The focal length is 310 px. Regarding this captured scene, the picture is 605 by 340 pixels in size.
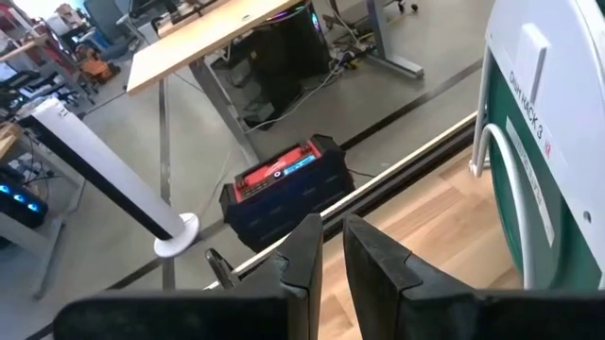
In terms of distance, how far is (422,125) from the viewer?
66.25 inches

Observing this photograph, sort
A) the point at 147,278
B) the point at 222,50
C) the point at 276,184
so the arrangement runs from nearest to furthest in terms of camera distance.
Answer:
the point at 276,184
the point at 147,278
the point at 222,50

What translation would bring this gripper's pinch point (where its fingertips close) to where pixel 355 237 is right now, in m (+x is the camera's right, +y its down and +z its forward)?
(0.004, -0.001, -0.024)

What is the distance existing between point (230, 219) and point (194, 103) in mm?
2364

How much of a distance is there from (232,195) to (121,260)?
3.763 feet

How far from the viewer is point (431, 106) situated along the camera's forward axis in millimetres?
1764

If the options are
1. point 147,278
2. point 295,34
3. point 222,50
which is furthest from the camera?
point 295,34

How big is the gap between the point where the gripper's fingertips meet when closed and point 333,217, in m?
0.256

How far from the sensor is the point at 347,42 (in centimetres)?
262.3

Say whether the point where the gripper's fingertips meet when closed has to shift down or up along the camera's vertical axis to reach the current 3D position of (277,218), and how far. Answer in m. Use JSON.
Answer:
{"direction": "down", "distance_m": 0.170}

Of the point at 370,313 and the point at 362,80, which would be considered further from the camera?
the point at 362,80

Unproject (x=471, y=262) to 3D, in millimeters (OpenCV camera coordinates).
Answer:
(154, 82, 281)

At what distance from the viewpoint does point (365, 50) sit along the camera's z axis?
2.395 m

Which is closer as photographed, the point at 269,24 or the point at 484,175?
the point at 484,175

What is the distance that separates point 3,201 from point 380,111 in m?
2.807

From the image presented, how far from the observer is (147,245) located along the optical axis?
73.60 inches

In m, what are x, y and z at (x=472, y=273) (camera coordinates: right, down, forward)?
(0.150, 0.091, 0.274)

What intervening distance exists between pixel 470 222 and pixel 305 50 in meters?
2.320

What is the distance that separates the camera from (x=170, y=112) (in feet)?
10.704

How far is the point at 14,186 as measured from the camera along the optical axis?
7.909 feet

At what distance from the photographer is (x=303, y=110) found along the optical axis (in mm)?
2262

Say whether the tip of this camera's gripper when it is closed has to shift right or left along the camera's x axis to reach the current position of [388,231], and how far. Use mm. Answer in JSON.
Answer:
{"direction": "right", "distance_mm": 82}

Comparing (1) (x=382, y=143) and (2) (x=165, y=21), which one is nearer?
(1) (x=382, y=143)

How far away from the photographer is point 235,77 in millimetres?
2056

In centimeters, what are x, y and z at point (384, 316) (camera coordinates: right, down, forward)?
(1.7, 3.1, 6.7)

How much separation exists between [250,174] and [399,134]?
35.13 inches

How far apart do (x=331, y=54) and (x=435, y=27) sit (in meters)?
0.836
